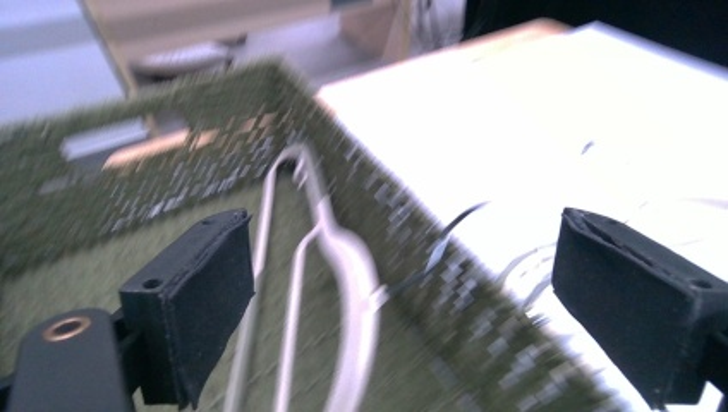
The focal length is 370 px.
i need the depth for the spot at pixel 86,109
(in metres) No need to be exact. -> 0.26 m or so.
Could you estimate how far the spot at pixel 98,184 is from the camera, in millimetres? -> Roughly 292 mm from the viewpoint.
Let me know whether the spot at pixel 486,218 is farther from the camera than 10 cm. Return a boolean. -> true
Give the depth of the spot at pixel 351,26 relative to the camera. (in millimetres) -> The camera is 2038 mm from the spot at pixel 351,26.
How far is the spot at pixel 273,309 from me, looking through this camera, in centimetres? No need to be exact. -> Its depth is about 28 cm.
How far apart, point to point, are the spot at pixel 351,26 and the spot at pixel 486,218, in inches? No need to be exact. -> Roughly 78 in in a straight line.
